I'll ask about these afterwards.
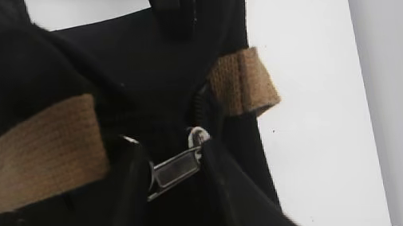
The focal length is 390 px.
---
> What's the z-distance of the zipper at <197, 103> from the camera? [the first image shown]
roughly 147 millimeters
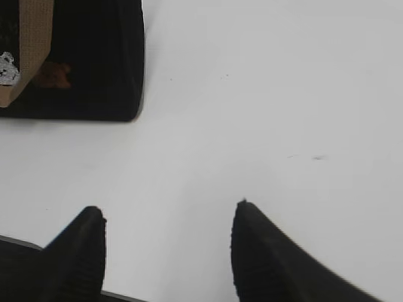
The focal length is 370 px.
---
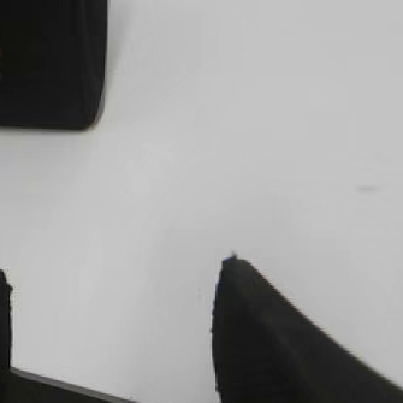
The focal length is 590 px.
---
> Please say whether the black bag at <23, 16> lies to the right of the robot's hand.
no
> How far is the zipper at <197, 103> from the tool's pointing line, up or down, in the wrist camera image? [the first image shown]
up 9 millimeters
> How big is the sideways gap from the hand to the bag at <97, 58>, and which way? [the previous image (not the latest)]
left 62 millimeters
